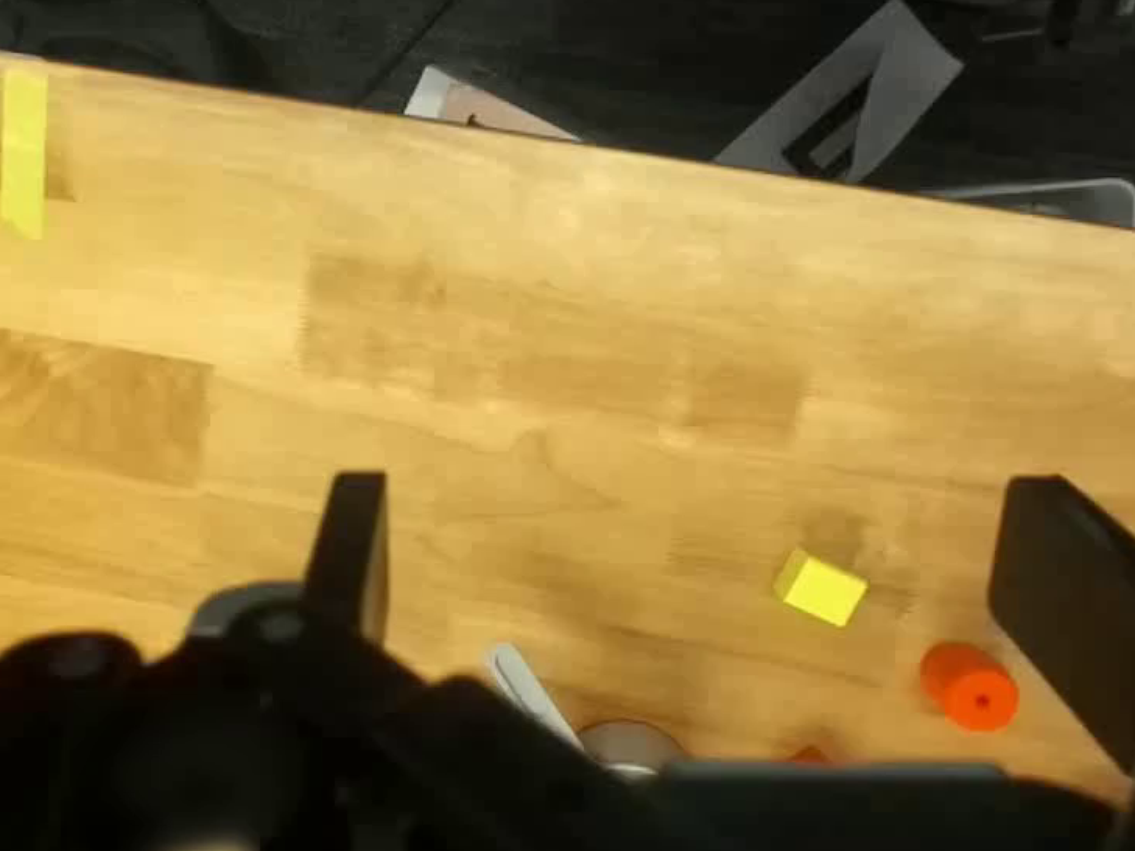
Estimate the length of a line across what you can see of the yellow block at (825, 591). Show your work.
Real size ≈ 4.1 cm
Edges: (781, 569), (855, 606)
Size in pixels = sqrt((855 - 781)^2 + (606 - 569)^2) = 83 px
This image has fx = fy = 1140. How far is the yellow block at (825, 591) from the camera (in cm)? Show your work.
Distance from the camera = focal length * real size / size in pixels = 1140 * 4.1 / 83 = 56.3 cm
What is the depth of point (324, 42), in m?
1.379
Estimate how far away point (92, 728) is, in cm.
9.9
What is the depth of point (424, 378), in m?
0.623
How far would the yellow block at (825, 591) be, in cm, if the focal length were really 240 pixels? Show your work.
Distance from the camera = focal length * real size / size in pixels = 240 * 4.1 / 83 = 11.9 cm
